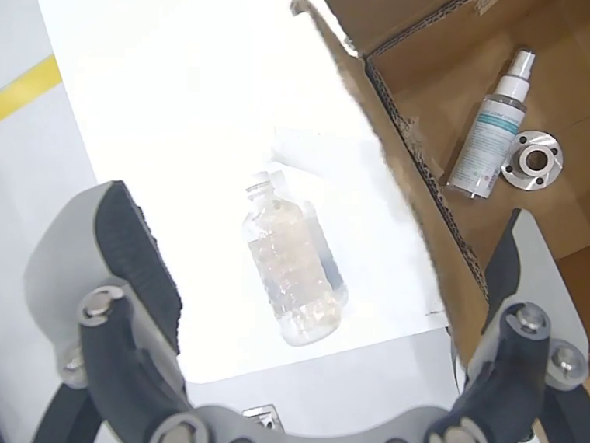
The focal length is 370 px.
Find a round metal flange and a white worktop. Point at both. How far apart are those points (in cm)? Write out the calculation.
Round metal flange: pixel (533, 158), depth ≈ 34.6 cm
White worktop: pixel (188, 52), depth ≈ 40.7 cm
Difference across the image ≈ 36.9 cm
Depth difference = 40.7 - 34.6 = 6.1 cm
Total distance = √(difference across the image² + depth difference²) = √(36.9² + 6.1²) = 37.4 cm
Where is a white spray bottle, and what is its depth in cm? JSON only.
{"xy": [496, 130], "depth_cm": 33.3}
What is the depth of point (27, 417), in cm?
135.4
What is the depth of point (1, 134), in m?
1.232
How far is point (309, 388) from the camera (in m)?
1.091
